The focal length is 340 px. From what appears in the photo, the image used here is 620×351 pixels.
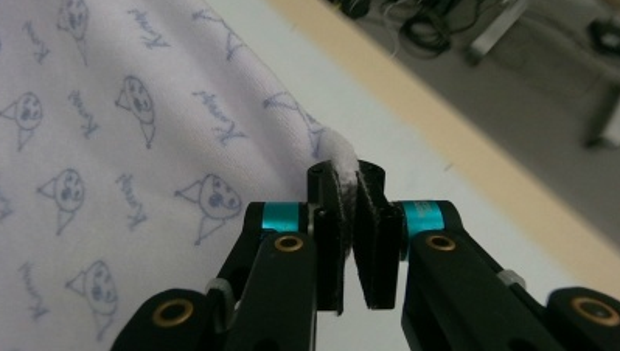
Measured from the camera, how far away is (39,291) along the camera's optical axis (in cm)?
17.4

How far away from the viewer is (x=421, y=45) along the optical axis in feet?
4.451

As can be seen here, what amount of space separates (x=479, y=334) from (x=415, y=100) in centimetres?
31.0

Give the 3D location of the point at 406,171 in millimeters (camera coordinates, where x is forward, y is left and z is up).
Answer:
(279, -79, 3)

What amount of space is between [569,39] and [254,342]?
203.8 centimetres

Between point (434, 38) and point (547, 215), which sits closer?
point (547, 215)

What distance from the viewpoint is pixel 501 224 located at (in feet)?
0.888

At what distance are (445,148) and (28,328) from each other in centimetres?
31.3

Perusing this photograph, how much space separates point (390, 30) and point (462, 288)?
1.479 m

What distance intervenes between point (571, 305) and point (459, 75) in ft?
4.679

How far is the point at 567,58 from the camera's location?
1.490m

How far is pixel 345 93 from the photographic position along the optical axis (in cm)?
30.7

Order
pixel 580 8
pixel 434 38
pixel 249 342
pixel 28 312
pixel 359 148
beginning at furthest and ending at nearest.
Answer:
1. pixel 580 8
2. pixel 434 38
3. pixel 359 148
4. pixel 28 312
5. pixel 249 342

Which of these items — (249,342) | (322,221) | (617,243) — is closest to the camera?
(249,342)

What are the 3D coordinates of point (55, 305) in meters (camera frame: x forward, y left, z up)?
(0.171, 0.131, -0.067)

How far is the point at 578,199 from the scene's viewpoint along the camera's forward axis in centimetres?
111.8

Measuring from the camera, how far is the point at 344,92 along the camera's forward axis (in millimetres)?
308

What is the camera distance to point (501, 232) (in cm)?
26.7

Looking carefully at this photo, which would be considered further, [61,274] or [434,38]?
[434,38]

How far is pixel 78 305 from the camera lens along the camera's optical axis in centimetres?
17.1

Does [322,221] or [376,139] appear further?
[376,139]

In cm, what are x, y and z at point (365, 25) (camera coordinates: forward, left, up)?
(136.2, -22.5, 60.5)

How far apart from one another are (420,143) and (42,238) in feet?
0.900
